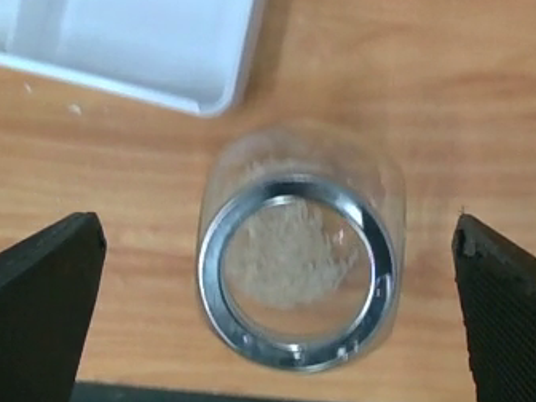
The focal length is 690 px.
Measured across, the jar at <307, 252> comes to 6.9 cm.
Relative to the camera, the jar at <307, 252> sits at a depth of 33.0 cm.
